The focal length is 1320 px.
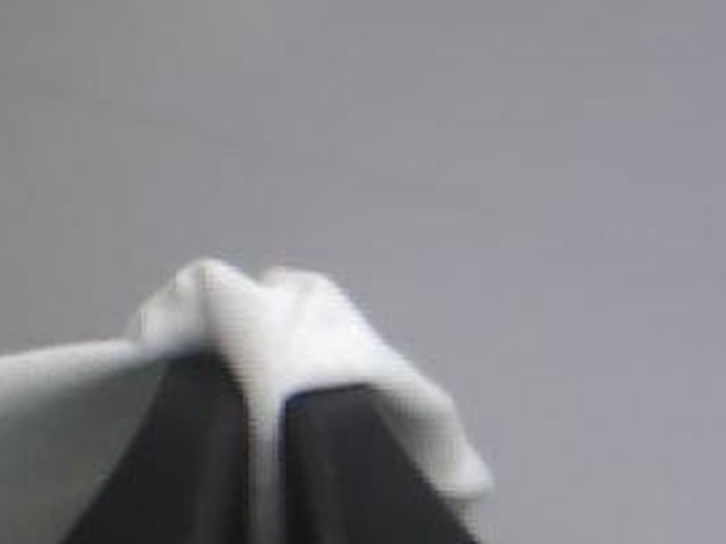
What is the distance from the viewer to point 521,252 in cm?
242.0

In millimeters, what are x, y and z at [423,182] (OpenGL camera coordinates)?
(115, 171, -2545)

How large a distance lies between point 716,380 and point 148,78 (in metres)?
1.25

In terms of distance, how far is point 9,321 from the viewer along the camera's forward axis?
2043 mm

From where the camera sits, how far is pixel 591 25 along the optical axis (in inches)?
128.14

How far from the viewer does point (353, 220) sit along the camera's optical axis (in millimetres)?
2408

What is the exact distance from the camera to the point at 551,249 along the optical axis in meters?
2.44

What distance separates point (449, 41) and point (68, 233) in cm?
117.4

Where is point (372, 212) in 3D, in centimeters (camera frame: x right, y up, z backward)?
(1.7, 11.0, -244.2)

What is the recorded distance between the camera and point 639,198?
8.638 feet

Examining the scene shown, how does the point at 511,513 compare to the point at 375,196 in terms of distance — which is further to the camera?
the point at 375,196

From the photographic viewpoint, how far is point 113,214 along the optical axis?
2.31 m

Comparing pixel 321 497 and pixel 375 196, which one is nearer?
pixel 321 497

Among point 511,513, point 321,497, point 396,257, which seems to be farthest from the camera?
point 396,257

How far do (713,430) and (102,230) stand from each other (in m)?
1.03

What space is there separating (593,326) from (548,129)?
65.1 cm

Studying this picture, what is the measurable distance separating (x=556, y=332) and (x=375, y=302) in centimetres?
30.0

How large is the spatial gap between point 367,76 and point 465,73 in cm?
23.6

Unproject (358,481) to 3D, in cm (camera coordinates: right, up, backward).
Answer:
(0.0, -1.5, -9.6)

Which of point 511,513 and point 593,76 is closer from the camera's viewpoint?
point 511,513

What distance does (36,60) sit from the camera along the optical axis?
8.808ft

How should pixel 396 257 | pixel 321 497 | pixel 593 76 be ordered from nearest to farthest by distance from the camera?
pixel 321 497 < pixel 396 257 < pixel 593 76

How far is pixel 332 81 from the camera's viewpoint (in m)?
2.81
